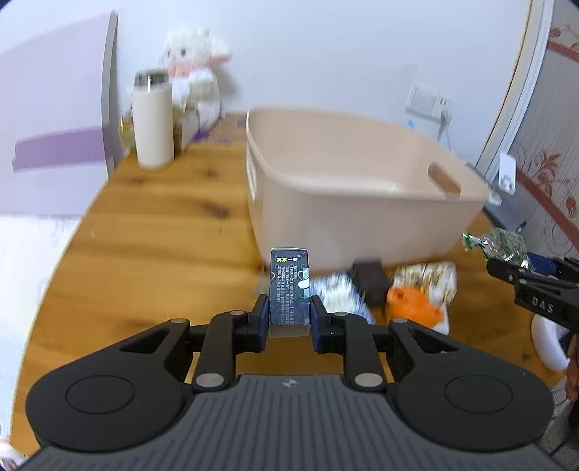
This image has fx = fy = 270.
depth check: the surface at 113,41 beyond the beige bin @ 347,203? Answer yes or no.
yes
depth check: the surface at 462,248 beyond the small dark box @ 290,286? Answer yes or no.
yes
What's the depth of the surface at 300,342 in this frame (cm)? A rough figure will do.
23cm
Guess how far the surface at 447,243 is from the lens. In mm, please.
306mm
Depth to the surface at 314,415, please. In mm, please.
48mm
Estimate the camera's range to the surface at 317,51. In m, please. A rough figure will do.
0.54m
